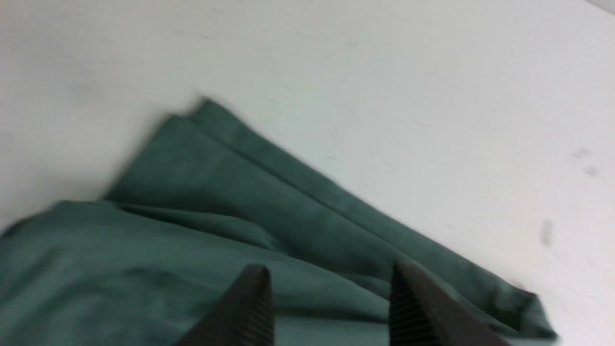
The camera sees the surface at (464, 196) at a depth of 343 millimetres.
The surface at (464, 196) and the surface at (23, 94) are 346 millimetres apart.
Along the camera's viewing axis, the surface at (276, 152) is 334 millimetres out.
